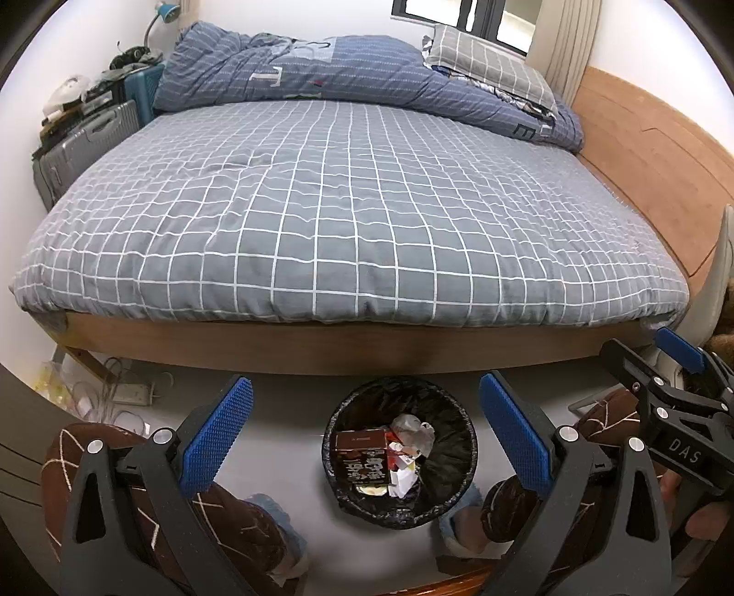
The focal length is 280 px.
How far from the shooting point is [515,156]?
773 mm

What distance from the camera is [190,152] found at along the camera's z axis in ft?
1.593

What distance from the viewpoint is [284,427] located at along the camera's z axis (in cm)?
66.2

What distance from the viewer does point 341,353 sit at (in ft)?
1.453

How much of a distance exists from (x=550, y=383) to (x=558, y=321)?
2.010 feet

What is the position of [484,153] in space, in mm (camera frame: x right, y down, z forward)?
(355, -437, 701)

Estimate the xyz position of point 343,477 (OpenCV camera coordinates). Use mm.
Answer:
(-40, 336, 466)

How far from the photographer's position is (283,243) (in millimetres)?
323

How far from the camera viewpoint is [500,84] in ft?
2.803

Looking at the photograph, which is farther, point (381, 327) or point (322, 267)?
point (381, 327)

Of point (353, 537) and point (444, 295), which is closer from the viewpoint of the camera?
point (444, 295)

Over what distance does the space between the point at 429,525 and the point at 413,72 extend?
1.453 m

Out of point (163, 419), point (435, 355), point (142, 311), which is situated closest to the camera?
point (142, 311)

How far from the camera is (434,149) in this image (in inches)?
24.82

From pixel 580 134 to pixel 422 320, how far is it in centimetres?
148.5

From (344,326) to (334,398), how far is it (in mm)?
417

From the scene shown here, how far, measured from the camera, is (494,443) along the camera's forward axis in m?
0.678

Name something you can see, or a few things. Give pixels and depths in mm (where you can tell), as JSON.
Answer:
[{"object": "power strip", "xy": [133, 394], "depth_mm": 598}, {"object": "black liner", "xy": [459, 440], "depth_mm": 483}, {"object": "pillow", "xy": [486, 64]}, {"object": "blue duvet", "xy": [321, 74], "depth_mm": 779}, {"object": "grey checked cover", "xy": [349, 220], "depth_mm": 366}, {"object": "brown box", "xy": [360, 443], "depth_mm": 458}]
